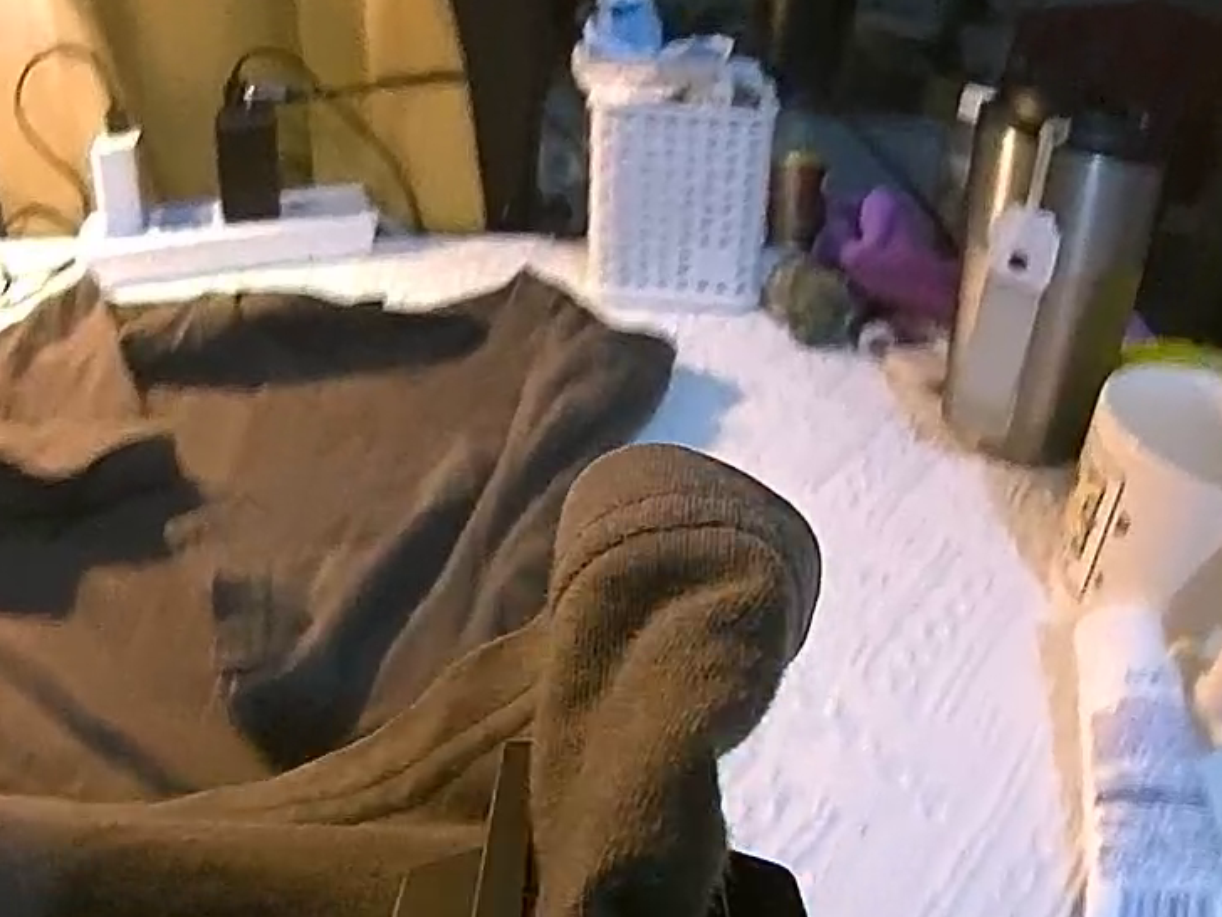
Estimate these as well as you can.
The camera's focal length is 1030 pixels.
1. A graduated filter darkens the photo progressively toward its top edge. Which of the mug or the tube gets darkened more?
the mug
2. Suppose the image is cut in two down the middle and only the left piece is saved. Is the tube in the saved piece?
no
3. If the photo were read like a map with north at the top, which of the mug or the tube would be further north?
the mug
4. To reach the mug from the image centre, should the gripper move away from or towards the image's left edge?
away from
